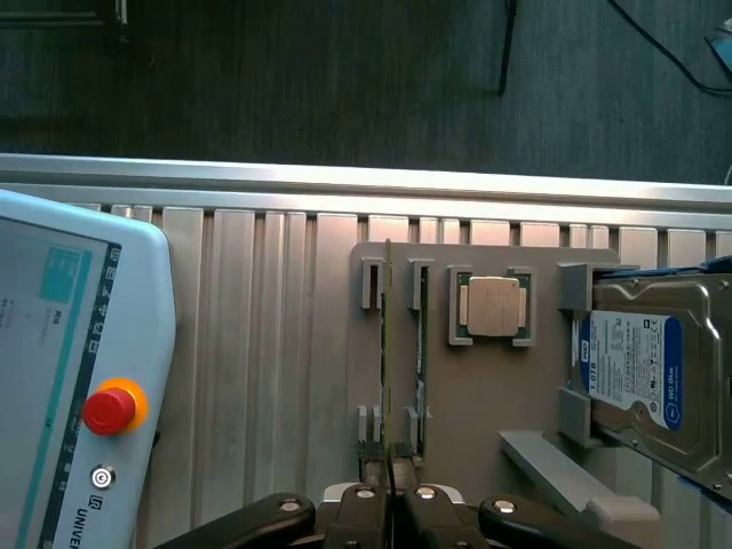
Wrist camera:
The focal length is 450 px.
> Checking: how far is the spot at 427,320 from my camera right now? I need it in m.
Roughly 0.316 metres.
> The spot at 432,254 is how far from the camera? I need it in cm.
Maybe 34.4 centimetres.
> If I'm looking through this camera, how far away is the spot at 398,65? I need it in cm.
The depth is 121.8 centimetres.
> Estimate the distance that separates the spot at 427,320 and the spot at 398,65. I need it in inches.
Close to 42.9 inches.
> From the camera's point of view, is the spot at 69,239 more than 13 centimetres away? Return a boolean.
true
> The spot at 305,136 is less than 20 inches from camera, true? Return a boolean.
false
